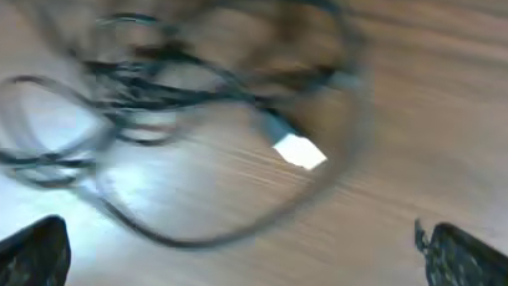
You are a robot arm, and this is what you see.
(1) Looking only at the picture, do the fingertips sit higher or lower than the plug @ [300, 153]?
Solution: Lower.
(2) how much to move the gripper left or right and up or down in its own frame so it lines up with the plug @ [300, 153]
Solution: Right 0.024 m and down 0.040 m.
